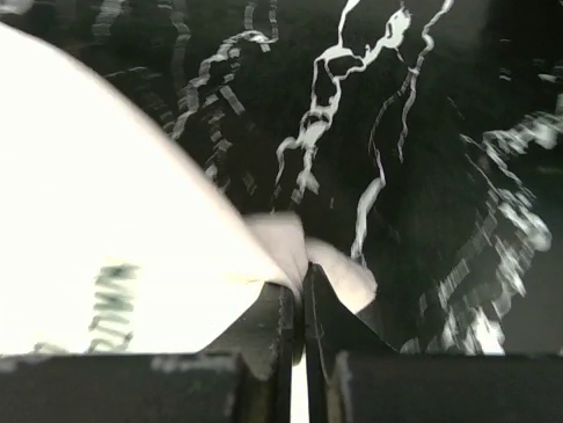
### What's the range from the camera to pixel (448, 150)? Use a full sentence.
Along the camera's viewing axis, pixel (448, 150) is 24.9 cm out.

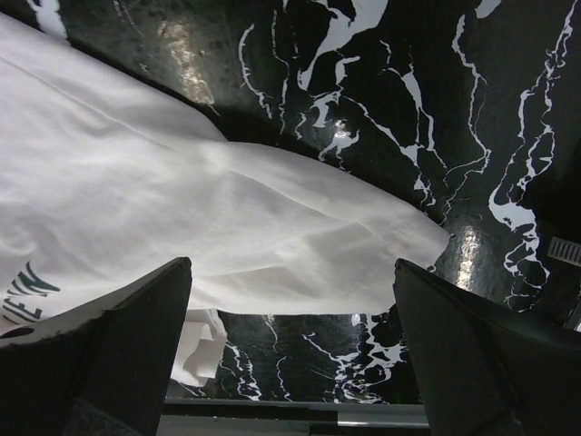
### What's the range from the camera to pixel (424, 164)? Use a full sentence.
Along the camera's viewing axis, pixel (424, 164) is 17.8 cm out.

